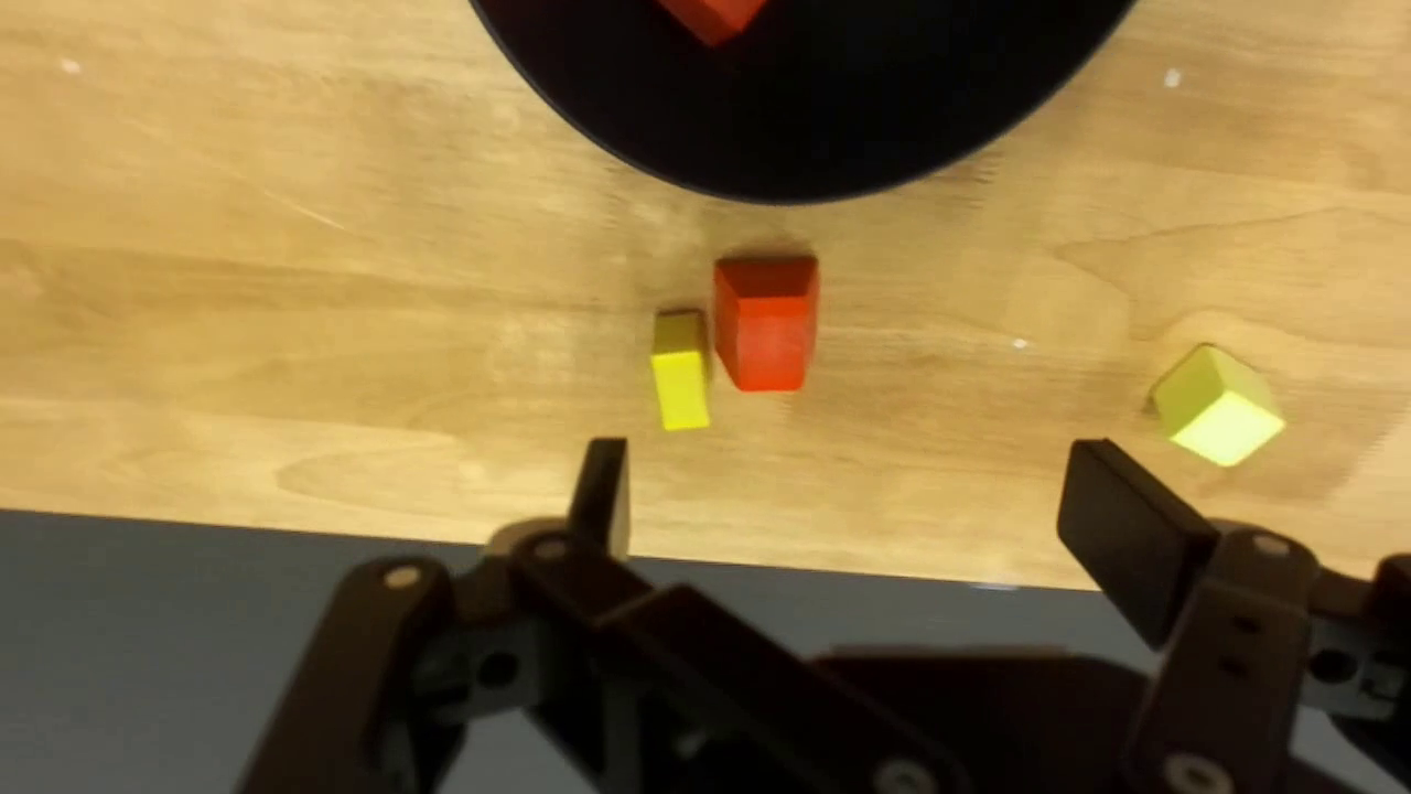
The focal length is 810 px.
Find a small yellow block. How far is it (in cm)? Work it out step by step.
Location: (680, 376)
Edge pixels: (676, 309), (683, 431)
Apparent size = √((683 - 676)² + (431 - 309)²) = 122 px
Physical size ≈ 4.7 cm
Depth = focal length · physical size / apparent size = 810 · 4.7 / 122 = 31.2 cm
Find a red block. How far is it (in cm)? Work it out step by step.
Location: (766, 324)
Edge pixels: (766, 256), (766, 392)
Apparent size = 392 - 256 = 136 px
Physical size ≈ 5.0 cm
Depth = focal length · physical size / apparent size = 810 · 5.0 / 136 = 29.8 cm
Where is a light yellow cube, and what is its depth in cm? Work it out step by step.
Location: (1218, 409)
Edge pixels: (1176, 362), (1253, 453)
Apparent size = √((1253 - 1176)² + (453 - 362)²) = 119 px
Physical size ≈ 4.5 cm
Depth = focal length · physical size / apparent size = 810 · 4.5 / 119 = 30.6 cm
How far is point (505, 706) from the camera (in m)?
0.115
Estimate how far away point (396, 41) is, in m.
0.255
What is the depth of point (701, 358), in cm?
29.7
